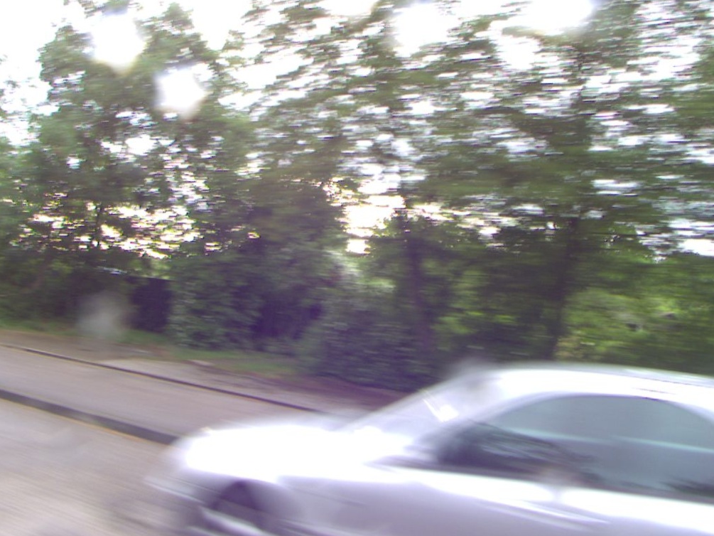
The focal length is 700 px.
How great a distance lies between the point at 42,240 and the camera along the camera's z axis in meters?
21.3

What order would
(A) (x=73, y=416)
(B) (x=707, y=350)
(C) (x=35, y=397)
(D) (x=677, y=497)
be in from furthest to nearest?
(B) (x=707, y=350)
(C) (x=35, y=397)
(A) (x=73, y=416)
(D) (x=677, y=497)

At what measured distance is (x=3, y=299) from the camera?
2237cm

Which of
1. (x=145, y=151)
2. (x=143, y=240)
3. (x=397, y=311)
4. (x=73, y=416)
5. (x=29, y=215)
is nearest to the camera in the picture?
(x=73, y=416)

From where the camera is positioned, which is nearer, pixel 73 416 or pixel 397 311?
pixel 73 416

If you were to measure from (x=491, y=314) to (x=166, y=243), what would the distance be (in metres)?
10.7

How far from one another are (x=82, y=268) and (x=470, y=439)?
20.4 metres

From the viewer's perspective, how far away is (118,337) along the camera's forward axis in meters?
21.7

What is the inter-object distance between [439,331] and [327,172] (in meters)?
5.73

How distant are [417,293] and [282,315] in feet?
32.7

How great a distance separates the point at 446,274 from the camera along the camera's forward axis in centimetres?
1595

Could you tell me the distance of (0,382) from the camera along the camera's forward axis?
28.6 feet

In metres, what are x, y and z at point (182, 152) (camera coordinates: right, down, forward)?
(-5.37, -3.39, 21.56)

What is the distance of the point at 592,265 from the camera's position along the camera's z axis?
17244 millimetres

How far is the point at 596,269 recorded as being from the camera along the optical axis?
15548 millimetres

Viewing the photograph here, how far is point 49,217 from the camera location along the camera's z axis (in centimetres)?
2092

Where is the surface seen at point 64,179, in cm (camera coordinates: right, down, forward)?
(-835, -241, 1979)

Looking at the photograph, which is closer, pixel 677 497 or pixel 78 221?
pixel 677 497

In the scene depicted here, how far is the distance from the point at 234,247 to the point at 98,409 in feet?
40.9

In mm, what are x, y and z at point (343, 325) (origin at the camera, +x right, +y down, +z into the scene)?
(-367, 1405, 17632)

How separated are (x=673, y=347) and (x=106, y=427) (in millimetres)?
13261

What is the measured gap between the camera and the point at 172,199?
834 inches

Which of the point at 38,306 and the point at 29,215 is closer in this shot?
the point at 29,215
